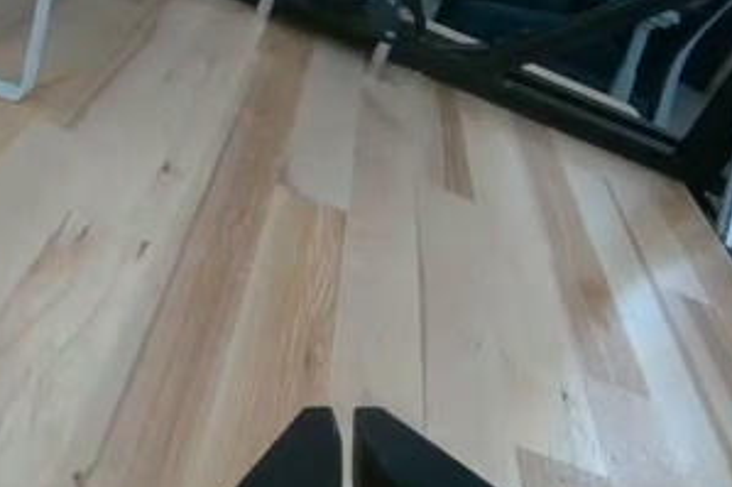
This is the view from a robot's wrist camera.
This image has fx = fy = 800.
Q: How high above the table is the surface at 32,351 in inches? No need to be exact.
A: 0 inches
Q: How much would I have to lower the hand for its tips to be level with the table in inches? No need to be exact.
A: 5 inches
